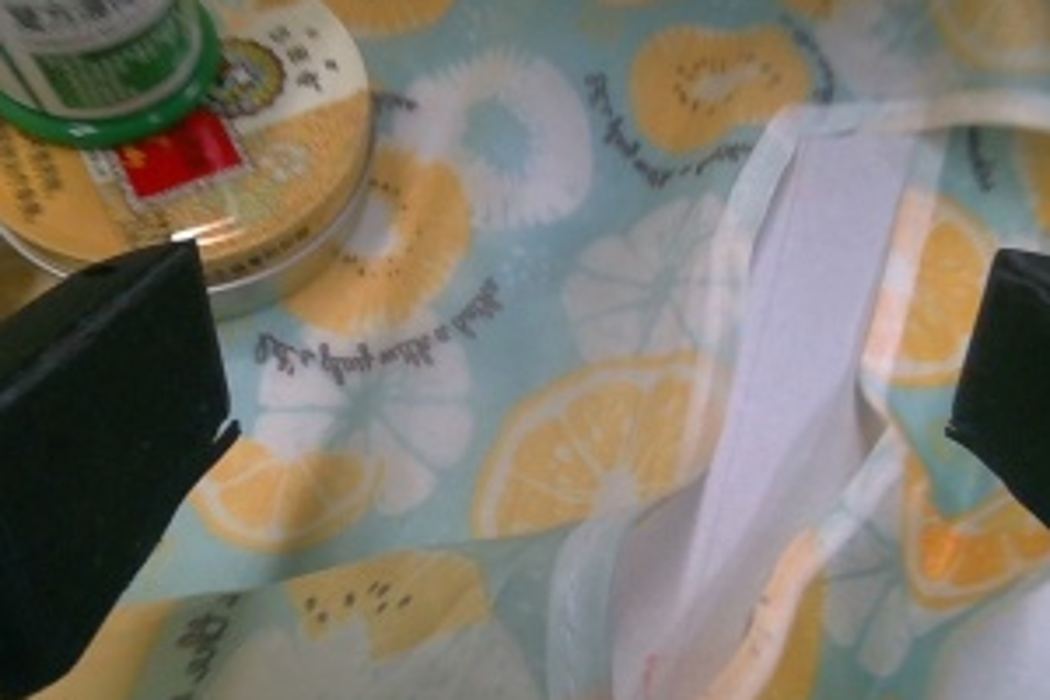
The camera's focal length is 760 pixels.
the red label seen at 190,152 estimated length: 0.7 inches
